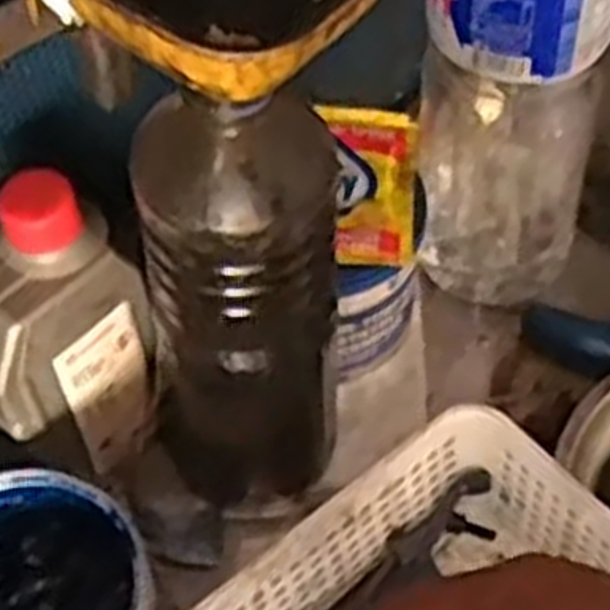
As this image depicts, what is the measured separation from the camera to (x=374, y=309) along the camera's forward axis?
61.9 centimetres

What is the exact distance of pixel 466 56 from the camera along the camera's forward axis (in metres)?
0.537

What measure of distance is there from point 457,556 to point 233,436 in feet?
0.427

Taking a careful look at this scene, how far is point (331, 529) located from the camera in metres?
0.547

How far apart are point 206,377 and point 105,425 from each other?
88 millimetres

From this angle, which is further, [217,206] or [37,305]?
[37,305]

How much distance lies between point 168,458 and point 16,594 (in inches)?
4.00

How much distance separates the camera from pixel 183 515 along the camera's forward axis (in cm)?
62.3

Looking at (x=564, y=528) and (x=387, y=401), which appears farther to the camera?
(x=387, y=401)

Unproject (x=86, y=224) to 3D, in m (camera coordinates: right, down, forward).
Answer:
(-0.088, -0.033, 0.528)

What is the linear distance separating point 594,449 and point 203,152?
0.947ft

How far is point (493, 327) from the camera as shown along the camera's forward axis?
0.688m

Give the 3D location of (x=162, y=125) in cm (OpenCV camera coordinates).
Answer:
(-4.9, -6.2, 44.5)

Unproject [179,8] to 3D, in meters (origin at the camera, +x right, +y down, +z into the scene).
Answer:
(-0.042, -0.101, 0.438)

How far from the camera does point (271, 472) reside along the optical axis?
0.590m

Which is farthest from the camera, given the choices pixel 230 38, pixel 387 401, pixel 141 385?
pixel 387 401

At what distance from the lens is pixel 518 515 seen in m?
0.588

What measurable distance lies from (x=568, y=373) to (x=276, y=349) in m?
0.217

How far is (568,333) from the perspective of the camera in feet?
2.179

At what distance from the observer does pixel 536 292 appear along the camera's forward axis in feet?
2.215

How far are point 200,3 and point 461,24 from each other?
0.447 ft

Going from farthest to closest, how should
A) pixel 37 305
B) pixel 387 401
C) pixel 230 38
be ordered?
pixel 387 401
pixel 37 305
pixel 230 38
